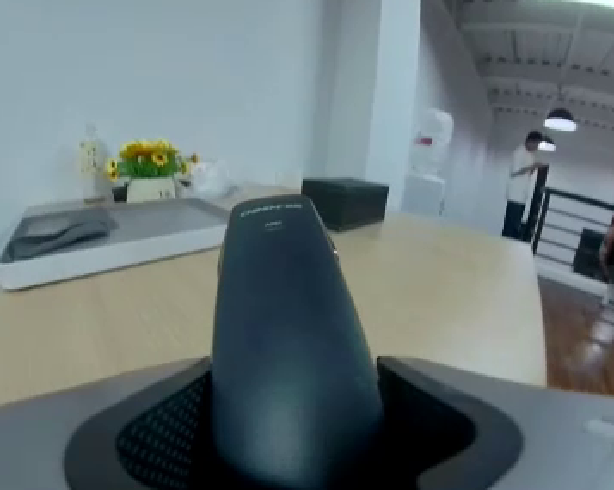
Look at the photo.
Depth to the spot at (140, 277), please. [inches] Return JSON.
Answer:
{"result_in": 10.7}
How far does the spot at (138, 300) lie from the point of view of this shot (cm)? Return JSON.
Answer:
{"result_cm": 23.4}
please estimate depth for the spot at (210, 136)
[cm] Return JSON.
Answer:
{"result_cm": 87.3}
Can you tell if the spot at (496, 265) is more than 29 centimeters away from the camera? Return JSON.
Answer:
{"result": true}
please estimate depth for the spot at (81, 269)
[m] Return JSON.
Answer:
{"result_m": 0.247}
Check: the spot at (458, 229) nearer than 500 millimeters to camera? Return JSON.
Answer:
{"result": false}
